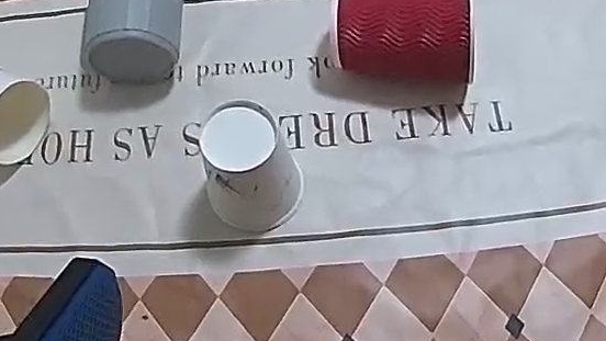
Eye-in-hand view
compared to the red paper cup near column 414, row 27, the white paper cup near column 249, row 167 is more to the left in this shot.
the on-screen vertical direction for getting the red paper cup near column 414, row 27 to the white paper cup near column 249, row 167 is down
